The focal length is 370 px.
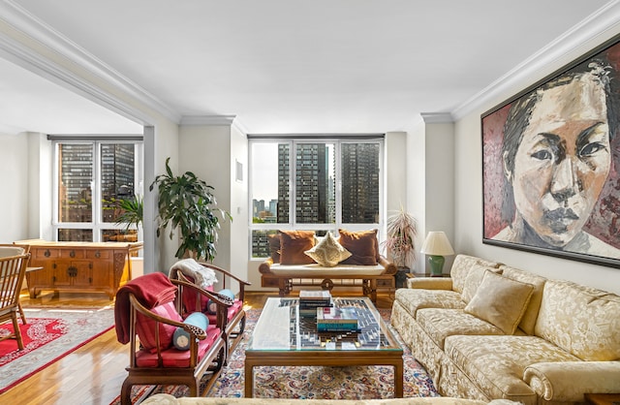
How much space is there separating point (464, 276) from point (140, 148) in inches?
215

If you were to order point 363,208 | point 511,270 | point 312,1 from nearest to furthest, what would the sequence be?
1. point 312,1
2. point 511,270
3. point 363,208

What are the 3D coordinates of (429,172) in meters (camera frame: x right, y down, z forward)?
(1.60, -0.39, 4.98)

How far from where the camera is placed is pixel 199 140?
514 cm

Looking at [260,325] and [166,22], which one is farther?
[260,325]

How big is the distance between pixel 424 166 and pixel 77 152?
5758 millimetres

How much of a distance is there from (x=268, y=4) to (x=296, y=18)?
0.24 metres

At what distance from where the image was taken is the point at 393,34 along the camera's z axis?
2.69 metres

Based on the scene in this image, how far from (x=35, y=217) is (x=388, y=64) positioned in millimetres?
6147

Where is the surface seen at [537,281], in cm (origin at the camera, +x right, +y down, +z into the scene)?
(175, 61, 287)

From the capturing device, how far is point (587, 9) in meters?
2.38

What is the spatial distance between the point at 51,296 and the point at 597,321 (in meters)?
6.62

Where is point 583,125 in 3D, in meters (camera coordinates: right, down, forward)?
(1.90, -0.53, 2.60)

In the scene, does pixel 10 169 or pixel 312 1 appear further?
pixel 10 169

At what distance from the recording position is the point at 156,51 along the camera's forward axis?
2.98 metres

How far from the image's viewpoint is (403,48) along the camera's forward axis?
293cm

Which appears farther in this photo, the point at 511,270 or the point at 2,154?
the point at 2,154

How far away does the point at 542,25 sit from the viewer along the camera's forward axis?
2590mm

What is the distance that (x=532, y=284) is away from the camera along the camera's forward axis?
285 cm

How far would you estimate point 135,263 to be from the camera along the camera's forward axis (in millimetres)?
6168

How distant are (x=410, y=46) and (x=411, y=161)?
118 inches

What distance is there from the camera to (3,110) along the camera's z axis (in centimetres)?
488

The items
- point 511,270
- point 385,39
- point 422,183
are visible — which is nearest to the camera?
point 385,39
